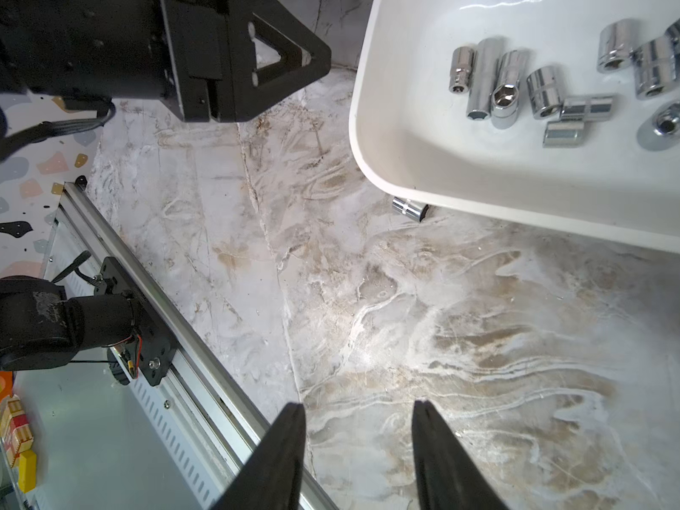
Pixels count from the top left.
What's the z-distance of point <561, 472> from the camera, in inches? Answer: about 7.0 inches
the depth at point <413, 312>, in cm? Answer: about 23.0 centimetres
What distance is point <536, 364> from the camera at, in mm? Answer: about 186 millimetres
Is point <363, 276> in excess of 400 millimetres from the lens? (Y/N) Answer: N
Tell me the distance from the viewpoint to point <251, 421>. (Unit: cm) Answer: about 31.5 centimetres
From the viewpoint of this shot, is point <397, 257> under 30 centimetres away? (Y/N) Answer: Y
